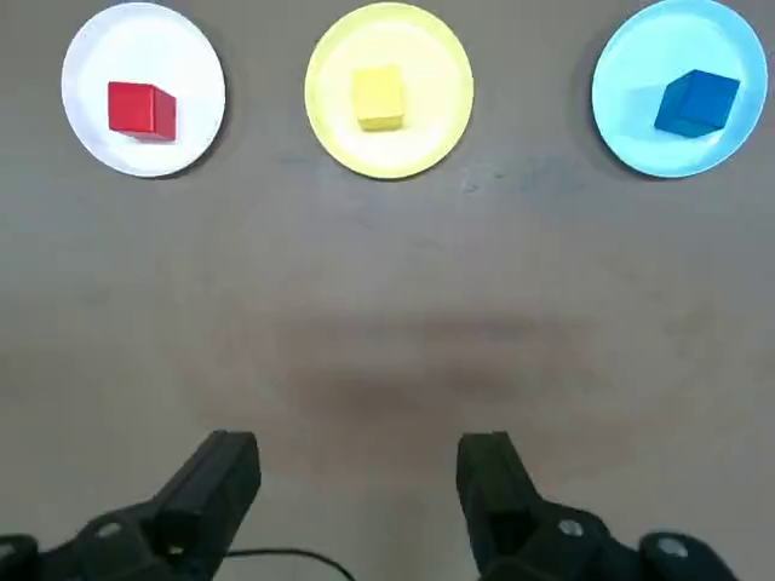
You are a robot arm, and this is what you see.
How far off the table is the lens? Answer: Approx. 55.4 centimeters
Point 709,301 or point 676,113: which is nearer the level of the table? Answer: Point 709,301
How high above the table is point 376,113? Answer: Approx. 5.2 centimeters
